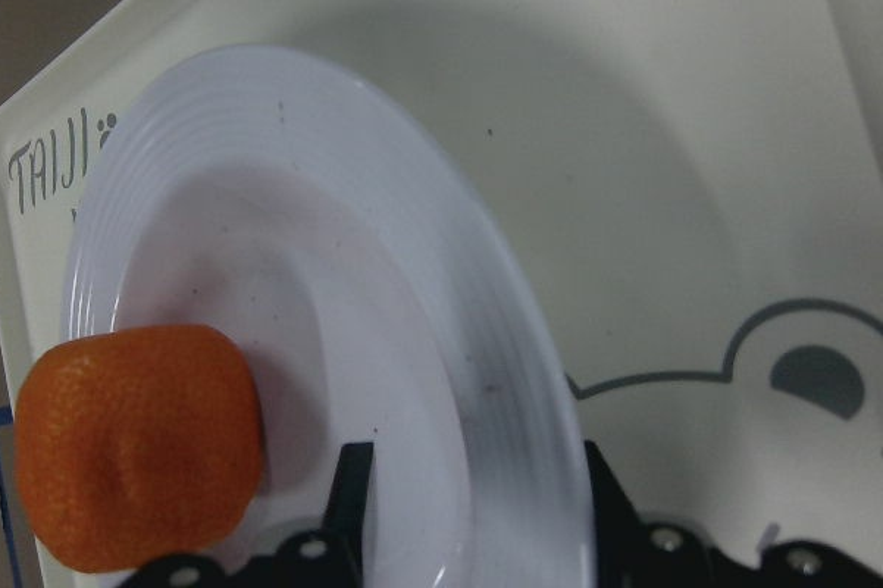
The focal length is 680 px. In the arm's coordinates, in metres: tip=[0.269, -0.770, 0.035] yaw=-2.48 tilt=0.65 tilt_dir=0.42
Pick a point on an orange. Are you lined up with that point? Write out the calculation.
Orange: pixel (140, 441)
Going straight down, the gripper lands at: (480, 473)
Error right in the picture ~ -0.075 m
Error up in the picture ~ 0.008 m
Picture right, in the arm's axes = (cos(yaw), sin(yaw)) = (cos(-2.48), sin(-2.48)) = (-0.789, -0.614)
Picture up, in the arm's axes = (-sin(yaw), cos(yaw)) = (0.614, -0.789)
Move = error right * picture right + error up * picture up = -0.075 * (-0.789, -0.614) + 0.008 * (0.614, -0.789) = (0.064, 0.040) m
Target = tip + move = (0.269, -0.770) + (0.064, 0.040) = (0.333, -0.730) m
Distance to move = sqrt(0.064**2 + 0.040**2) = 0.075 m
Lined up (within 0.02 m)? 0.075 >= 0.02, so no
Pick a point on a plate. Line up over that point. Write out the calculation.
Plate: pixel (268, 202)
Going straight down, the gripper lands at: (480, 473)
Error right in the picture ~ -0.046 m
Error up in the picture ~ 0.068 m
Picture right, in the arm's axes = (cos(yaw), sin(yaw)) = (cos(-2.48), sin(-2.48)) = (-0.789, -0.614)
Picture up, in the arm's axes = (-sin(yaw), cos(yaw)) = (0.614, -0.789)
Move = error right * picture right + error up * picture up = -0.046 * (-0.789, -0.614) + 0.068 * (0.614, -0.789) = (0.078, -0.025) m
Target = tip + move = (0.269, -0.770) + (0.078, -0.025) = (0.347, -0.795) m
Distance to move = sqrt(0.078**2 + (-0.025)**2) = 0.082 m
Lined up before the move (within 0.02 m)? 0.082 >= 0.02, so no
